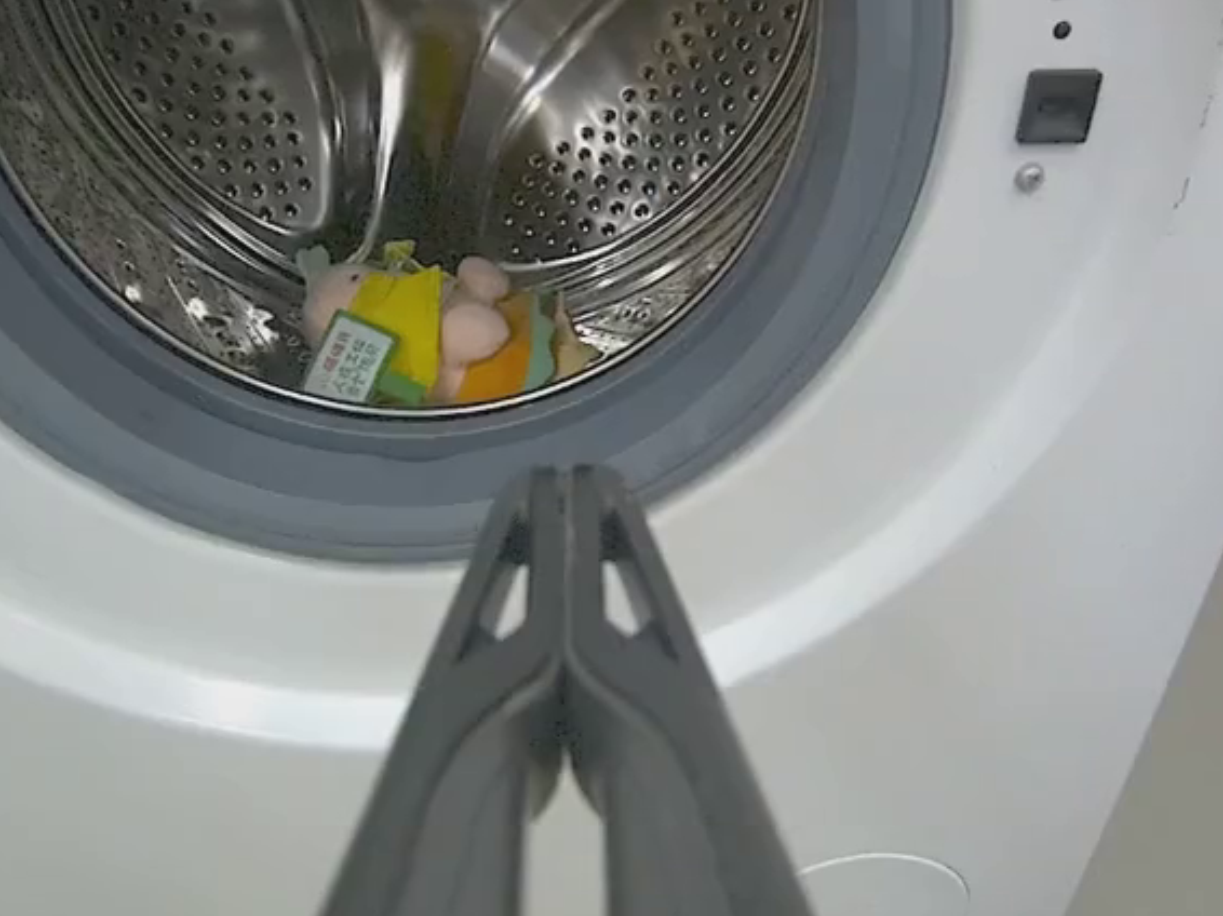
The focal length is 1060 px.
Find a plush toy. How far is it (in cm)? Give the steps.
Pixel: (431, 335)
Endpoints: (304, 329), (565, 315)
Apparent span = √((565 - 304)² + (329 - 315)²) = 261 px
Physical span ≈ 13.8 cm
Distance from the camera = focal length · physical span / apparent span = 1060 · 13.8 / 261 = 56.0 cm
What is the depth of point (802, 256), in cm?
34.9
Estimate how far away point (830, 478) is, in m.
0.39
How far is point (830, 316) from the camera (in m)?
0.35
